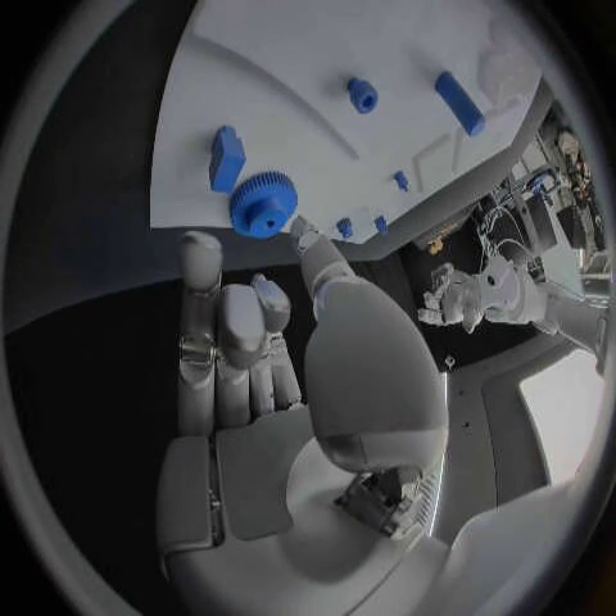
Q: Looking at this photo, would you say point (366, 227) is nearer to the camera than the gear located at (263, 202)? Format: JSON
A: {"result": false}
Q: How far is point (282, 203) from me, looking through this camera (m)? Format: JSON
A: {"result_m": 0.131}
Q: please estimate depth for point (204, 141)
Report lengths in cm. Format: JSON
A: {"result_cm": 7.2}
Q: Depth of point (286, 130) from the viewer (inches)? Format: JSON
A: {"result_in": 3.4}
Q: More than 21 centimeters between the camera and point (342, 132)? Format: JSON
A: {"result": false}
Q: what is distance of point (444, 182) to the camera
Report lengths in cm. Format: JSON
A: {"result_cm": 21.6}
